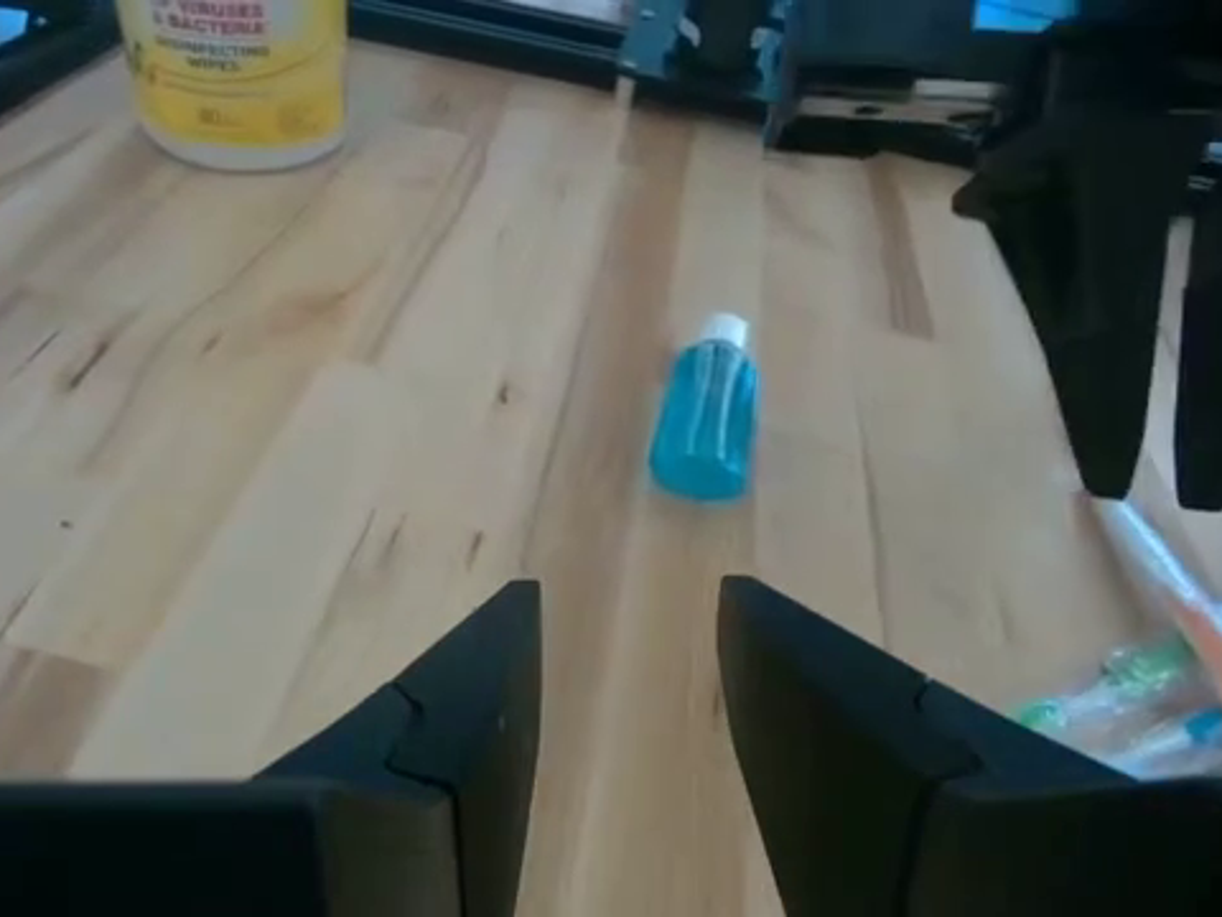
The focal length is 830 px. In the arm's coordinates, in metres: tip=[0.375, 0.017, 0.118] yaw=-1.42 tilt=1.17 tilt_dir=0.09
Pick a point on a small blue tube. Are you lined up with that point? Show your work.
Small blue tube: pixel (706, 419)
Where the gripper would land if it went straight down: below the picture
Offset right in the picture ≈ 0.056 m
Offset up in the picture ≈ 0.168 m
Picture right, in the arm's axes = (cos(yaw), sin(yaw)) = (cos(-1.42), sin(-1.42)) = (0.150, -0.989)
Picture up, in the arm's axes = (-sin(yaw), cos(yaw)) = (0.989, 0.150)
Move = offset right * picture right + offset up * picture up = 0.056 * (0.150, -0.989) + 0.168 * (0.989, 0.150) = (0.175, -0.030) m
Goal = tip + move = (0.375, 0.017) + (0.175, -0.030) = (0.550, -0.013) m
Distance to move = sqrt(0.175^2 + (-0.030)^2) = 0.178 m
Lined up (within 0.02 m)? 0.178 >= 0.02, so no
